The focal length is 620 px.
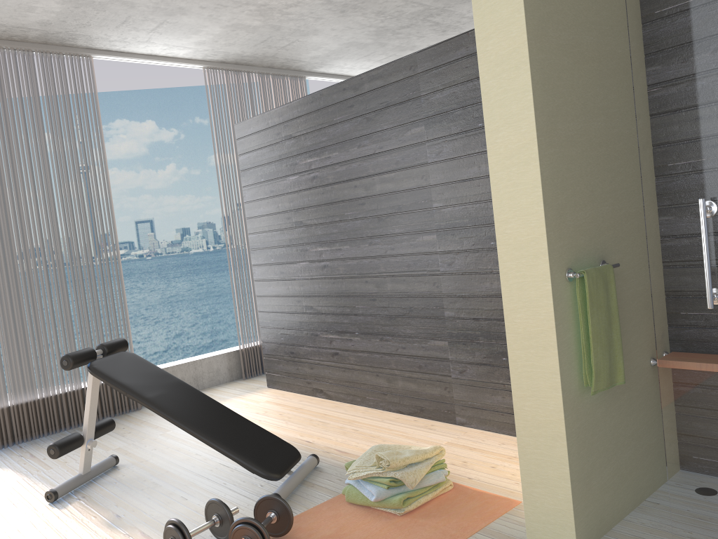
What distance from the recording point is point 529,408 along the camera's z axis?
2.18 m

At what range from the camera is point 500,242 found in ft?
7.15

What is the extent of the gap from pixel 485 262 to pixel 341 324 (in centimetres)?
132

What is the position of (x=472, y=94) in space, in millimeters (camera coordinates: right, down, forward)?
(591, -912, 3243)

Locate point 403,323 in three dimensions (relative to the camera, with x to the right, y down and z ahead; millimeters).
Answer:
(274, 335, 3833)

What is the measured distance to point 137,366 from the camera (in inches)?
129

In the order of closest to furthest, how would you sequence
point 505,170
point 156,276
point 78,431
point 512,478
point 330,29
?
point 505,170 < point 512,478 < point 78,431 < point 330,29 < point 156,276

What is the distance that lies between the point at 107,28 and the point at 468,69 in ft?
8.52

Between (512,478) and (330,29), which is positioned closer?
(512,478)

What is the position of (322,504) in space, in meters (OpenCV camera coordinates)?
(-0.16, 1.04, 2.75)

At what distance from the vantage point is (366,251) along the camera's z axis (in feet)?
13.1

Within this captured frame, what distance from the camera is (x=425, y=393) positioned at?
12.4 feet

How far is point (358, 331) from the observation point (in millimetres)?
4159

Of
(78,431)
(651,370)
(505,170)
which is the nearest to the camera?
(505,170)

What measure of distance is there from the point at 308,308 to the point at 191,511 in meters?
1.93

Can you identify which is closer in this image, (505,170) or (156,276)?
(505,170)

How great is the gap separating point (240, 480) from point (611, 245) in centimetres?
210

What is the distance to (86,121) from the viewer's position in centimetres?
465

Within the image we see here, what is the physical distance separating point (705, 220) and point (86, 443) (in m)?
3.08

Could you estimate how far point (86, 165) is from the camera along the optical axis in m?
4.64

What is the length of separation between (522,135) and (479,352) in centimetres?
164

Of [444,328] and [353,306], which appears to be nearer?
[444,328]

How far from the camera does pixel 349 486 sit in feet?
9.14
